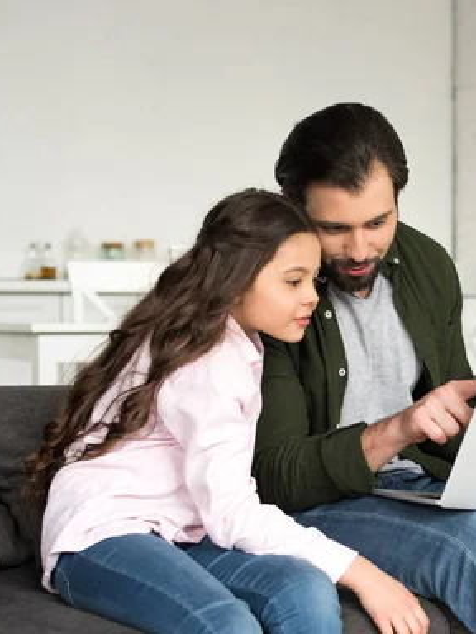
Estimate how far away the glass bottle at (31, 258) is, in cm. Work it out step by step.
Opposite edges: (34, 241), (31, 279)
True size ~ 15.6 cm
Apparent size = sqrt((34 - 31)**2 + (279 - 241)**2) = 38 px
Focal length ~ 1290 px
Distance from the camera = focal length * true size / apparent size = 1290 * 15.6 / 38 = 529.6 cm
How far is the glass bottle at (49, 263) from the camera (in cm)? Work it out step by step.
Opposite edges: (48, 242), (48, 279)
True size ~ 15.3 cm
Apparent size = 279 - 242 = 37 px
Distance from the camera = focal length * true size / apparent size = 1290 * 15.3 / 37 = 533.4 cm
